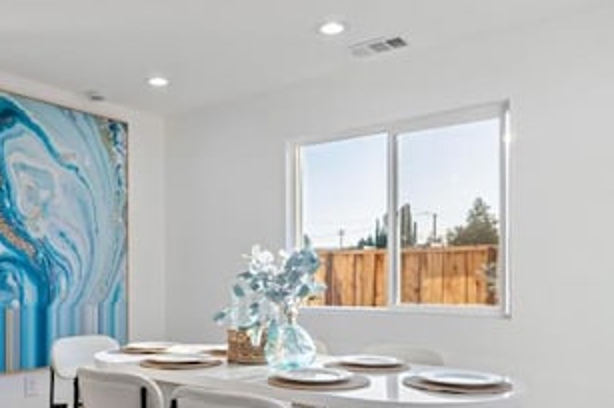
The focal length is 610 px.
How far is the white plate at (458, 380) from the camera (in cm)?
215.2
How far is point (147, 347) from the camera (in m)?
3.082
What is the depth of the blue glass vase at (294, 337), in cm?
249.6
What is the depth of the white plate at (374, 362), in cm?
260.6
